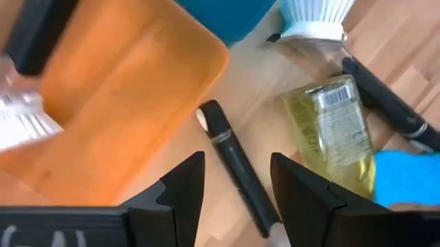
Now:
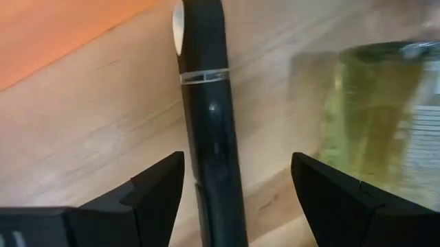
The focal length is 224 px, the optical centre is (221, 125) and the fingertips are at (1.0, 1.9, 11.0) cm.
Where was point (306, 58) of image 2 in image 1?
[270, 101]
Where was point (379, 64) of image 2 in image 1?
[298, 100]
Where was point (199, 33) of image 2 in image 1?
[212, 120]
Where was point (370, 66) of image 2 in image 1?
[296, 102]
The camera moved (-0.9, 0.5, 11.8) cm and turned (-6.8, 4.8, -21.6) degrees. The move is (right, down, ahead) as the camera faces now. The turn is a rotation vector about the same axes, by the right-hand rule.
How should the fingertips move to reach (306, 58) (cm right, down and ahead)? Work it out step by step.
In image 1: (270, 101)
Lens distortion: small
Without the rotation = (270, 101) rotated by (6.8, -4.8, 21.6) degrees = (262, 91)
Shift in x = 262 - 306 = -44 px
Pixels from centre = 262 - 221 = 41 px
Depth = (focal length * move right - pixels from centre * move ahead) / shift = (224 * (-0.9) - 41 * 11.8) / (-44) = (-201.6 - 483.8) / (-44) = -685.4 / (-44) = 15.6 cm
Right of the camera = (x - centre x) * depth / focal length = (306 - 221) * 15.6 / 224 = 5.9 cm
Down from the camera = (y - centre y) * depth / focal length = (58 - 125) * 15.6 / 224 = -4.7 cm
From the fingertips = (right, down, depth) - fingertips = (5.9, -4.7, 15.6) - (1.0, 1.9, 11.0) = (4.9, -6.6, 4.6) cm
Between the fingers? no
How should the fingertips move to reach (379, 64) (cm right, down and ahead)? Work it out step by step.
In image 1: (298, 100)
Lens distortion: small
Without the rotation = (298, 100) rotated by (6.8, -4.8, 21.6) degrees = (287, 101)
Shift in x = 287 - 379 = -92 px
Pixels from centre = 287 - 221 = 66 px
Depth = (focal length * move right - pixels from centre * move ahead) / shift = (224 * (-0.9) - 66 * 11.8) / (-92) = (-201.6 - 778.8) / (-92) = -980.4 / (-92) = 10.7 cm
Right of the camera ~ 7.7 cm
Down from the camera ~ -3.0 cm
From the fingertips = (right, down, depth) - fingertips = (7.7, -3.0, 10.7) - (1.0, 1.9, 11.0) = (6.7, -4.9, -0.3) cm
Between the fingers? no
